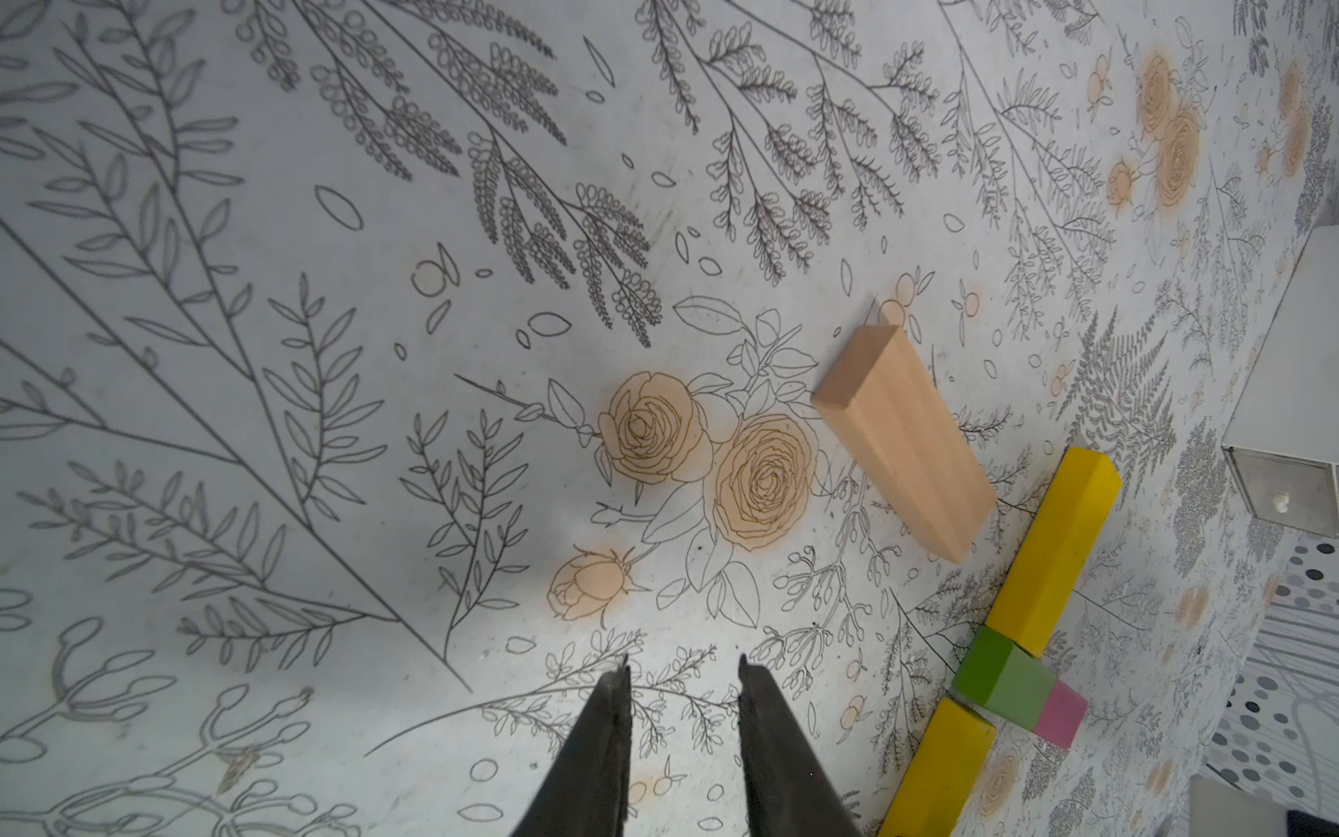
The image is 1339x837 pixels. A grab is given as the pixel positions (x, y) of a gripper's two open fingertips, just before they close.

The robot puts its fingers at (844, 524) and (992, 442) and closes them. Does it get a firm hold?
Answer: Yes

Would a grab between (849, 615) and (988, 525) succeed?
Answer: No

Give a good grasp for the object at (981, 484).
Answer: [[865, 520], [948, 392]]

